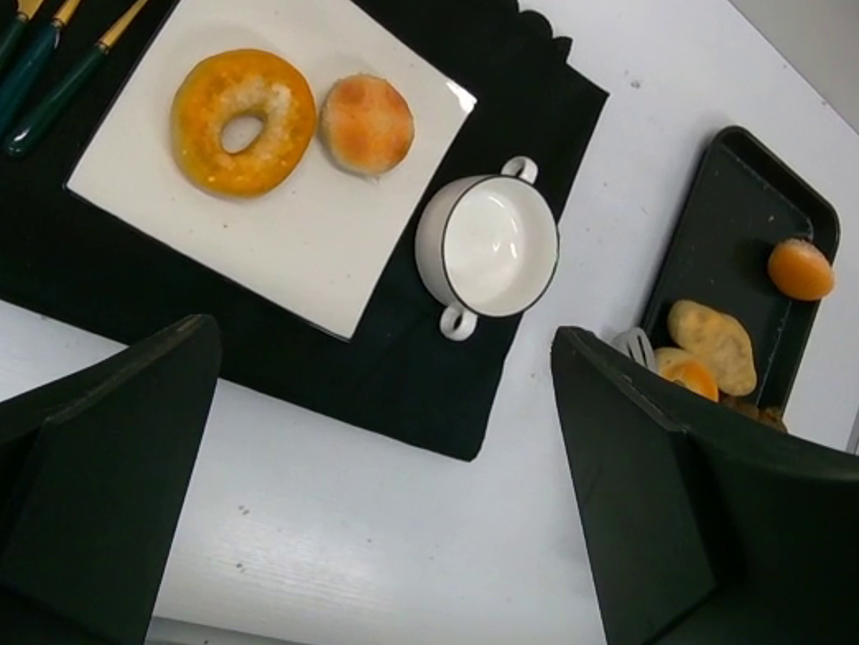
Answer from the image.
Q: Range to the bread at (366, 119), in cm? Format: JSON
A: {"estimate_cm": 43.1}
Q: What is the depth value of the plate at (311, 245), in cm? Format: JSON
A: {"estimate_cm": 45.5}
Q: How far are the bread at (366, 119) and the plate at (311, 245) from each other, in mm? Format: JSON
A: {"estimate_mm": 96}
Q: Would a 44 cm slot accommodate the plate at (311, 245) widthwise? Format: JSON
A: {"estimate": true}
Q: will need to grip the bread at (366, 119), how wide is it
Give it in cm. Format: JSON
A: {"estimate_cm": 6.3}
